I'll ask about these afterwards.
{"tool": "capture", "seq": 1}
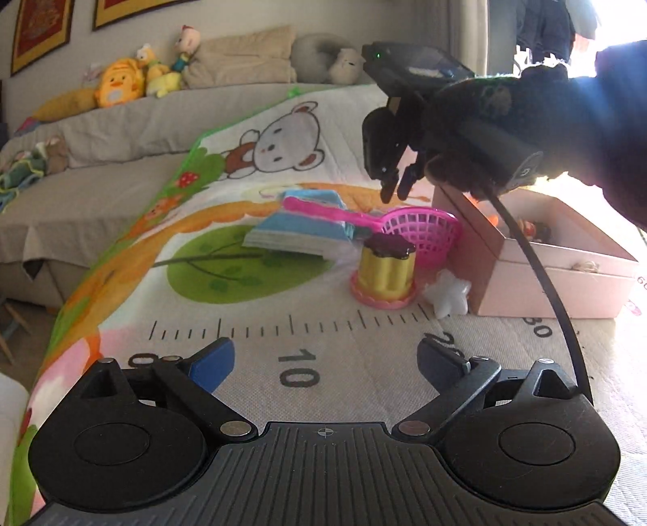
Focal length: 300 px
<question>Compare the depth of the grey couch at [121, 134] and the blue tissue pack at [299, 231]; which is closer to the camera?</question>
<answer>That's the blue tissue pack.</answer>
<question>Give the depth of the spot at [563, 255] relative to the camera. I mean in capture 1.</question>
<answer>About 184 mm.</answer>
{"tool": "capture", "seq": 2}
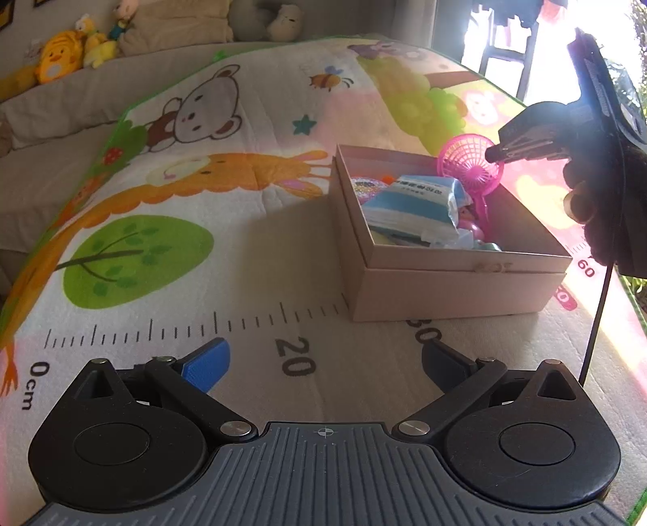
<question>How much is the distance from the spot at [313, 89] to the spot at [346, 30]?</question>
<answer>881 mm</answer>
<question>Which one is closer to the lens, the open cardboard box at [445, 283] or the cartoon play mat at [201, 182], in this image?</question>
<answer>Pretty sure it's the open cardboard box.</answer>
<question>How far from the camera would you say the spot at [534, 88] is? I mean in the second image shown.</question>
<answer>Approximately 1896 mm.</answer>
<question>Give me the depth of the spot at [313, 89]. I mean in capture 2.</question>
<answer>I'd estimate 505 mm.</answer>
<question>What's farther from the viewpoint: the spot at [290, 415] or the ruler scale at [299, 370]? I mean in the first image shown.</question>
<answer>The farther one is the ruler scale at [299, 370].</answer>
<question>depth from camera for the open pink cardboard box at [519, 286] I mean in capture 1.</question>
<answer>The open pink cardboard box at [519, 286] sits about 199 mm away.</answer>
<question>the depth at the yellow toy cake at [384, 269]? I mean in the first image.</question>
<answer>221 mm from the camera.</answer>
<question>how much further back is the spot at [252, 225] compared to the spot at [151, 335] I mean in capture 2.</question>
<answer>113 mm more distance.</answer>
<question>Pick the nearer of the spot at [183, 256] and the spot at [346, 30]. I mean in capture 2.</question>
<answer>The spot at [183, 256], by the look of it.</answer>
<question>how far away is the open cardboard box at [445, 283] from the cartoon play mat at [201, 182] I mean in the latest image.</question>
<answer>Straight line: 320 mm.</answer>
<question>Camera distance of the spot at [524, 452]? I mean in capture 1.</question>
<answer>44 mm, roughly.</answer>
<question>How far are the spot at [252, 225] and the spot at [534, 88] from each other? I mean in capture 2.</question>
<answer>About 3005 mm apart.</answer>
